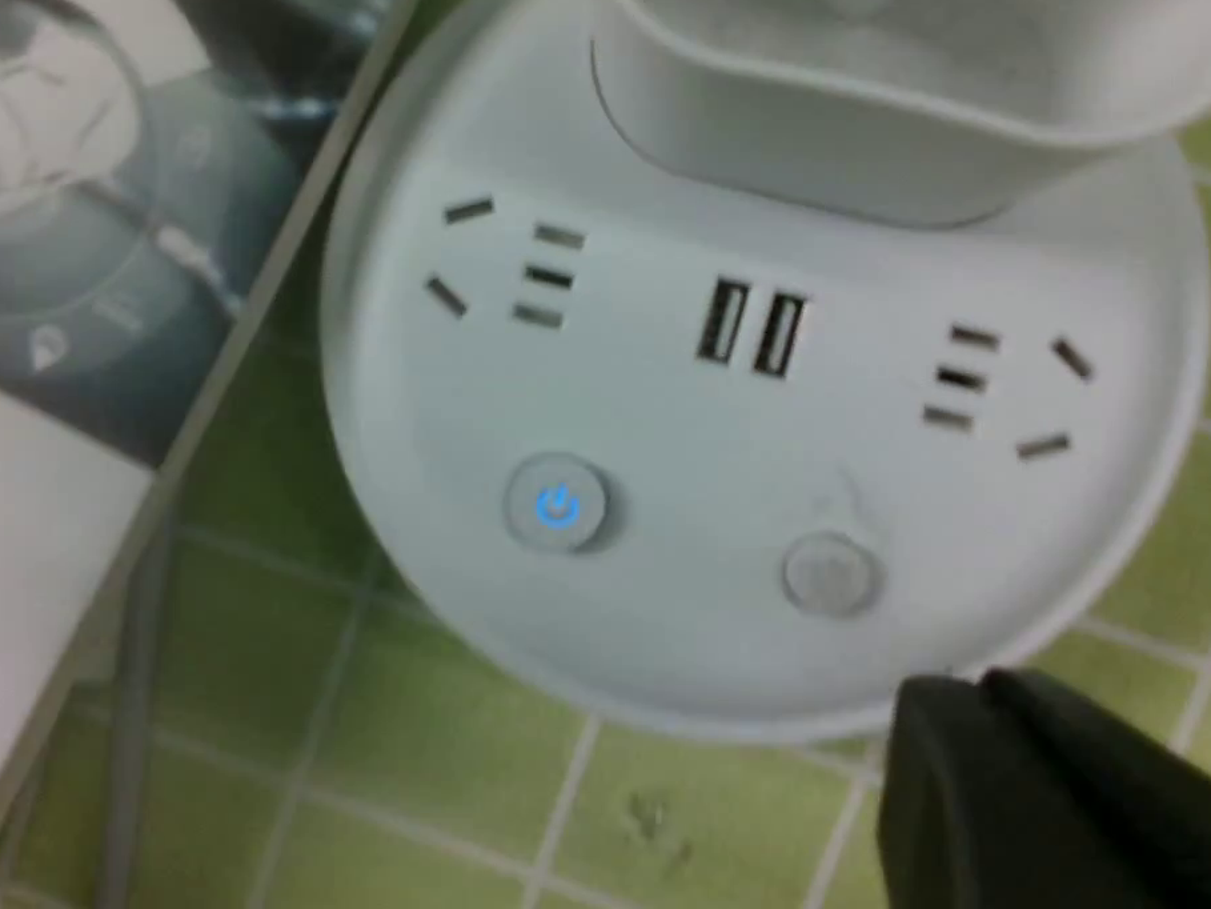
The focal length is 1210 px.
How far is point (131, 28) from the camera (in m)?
0.183
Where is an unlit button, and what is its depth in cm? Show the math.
Pixel: (830, 573)
Edge pixels: (786, 553), (872, 601)
Size in pixels = √((872 − 786)² + (601 − 553)²) = 98 px
Real size ≈ 1.6 cm
Depth = focal length × real size / size in pixels = 1210 × 1.6 / 98 = 19.8 cm
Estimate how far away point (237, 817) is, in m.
0.234
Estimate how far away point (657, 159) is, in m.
0.185
